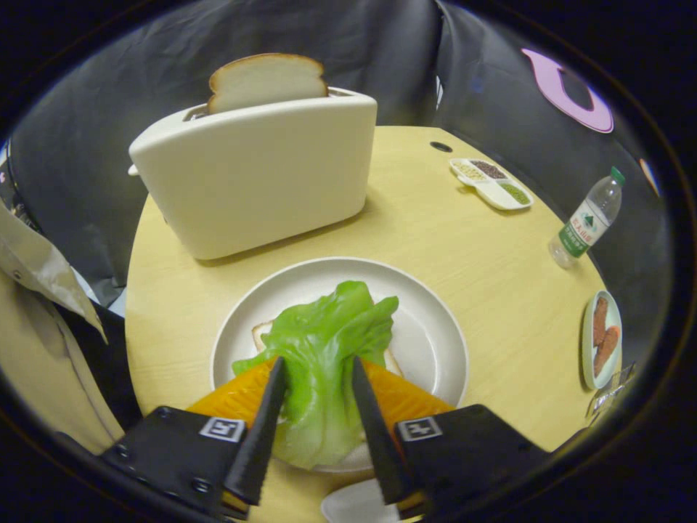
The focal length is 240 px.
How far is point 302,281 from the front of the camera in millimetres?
200

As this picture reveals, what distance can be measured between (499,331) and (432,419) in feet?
0.647

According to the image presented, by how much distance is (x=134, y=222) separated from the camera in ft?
1.991

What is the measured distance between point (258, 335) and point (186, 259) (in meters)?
0.153

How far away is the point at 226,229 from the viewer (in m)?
0.197

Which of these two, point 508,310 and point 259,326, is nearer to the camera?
point 259,326

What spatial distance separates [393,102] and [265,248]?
708mm

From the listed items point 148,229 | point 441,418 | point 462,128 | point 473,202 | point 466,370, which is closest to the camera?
point 441,418

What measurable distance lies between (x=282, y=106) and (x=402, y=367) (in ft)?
0.798

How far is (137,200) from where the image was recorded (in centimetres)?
55.0

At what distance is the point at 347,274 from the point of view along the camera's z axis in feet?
0.681

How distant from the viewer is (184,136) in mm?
105

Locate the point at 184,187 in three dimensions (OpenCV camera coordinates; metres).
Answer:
(-0.121, -0.066, 0.139)

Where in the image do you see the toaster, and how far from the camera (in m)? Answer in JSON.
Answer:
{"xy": [255, 171], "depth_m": 0.161}

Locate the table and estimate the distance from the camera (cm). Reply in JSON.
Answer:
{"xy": [495, 261], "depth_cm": 26.2}

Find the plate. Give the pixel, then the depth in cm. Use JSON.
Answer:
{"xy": [437, 341], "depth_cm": 18.3}

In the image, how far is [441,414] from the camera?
0.210 feet

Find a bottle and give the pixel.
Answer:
[586,218]

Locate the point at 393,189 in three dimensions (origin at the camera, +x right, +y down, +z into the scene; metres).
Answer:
(0.068, -0.121, 0.331)

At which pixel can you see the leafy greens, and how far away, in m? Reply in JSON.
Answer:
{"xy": [321, 341], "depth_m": 0.134}

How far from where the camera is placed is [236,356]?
0.160 metres

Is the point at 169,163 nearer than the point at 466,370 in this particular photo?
Yes

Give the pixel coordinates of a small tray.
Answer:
[602, 340]
